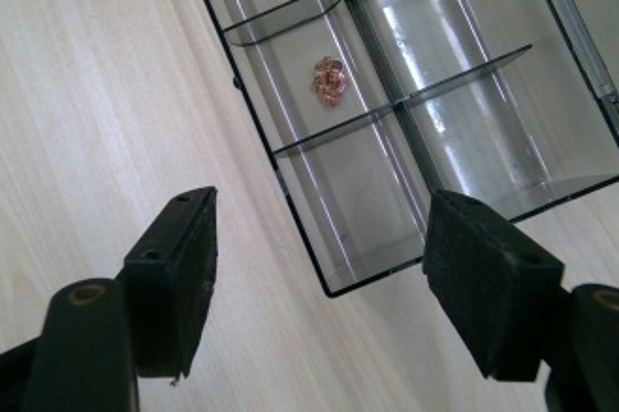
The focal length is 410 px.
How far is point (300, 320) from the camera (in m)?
0.20
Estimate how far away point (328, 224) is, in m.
0.20
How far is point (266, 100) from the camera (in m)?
0.20
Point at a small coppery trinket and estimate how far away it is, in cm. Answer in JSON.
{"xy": [330, 78], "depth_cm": 20.1}
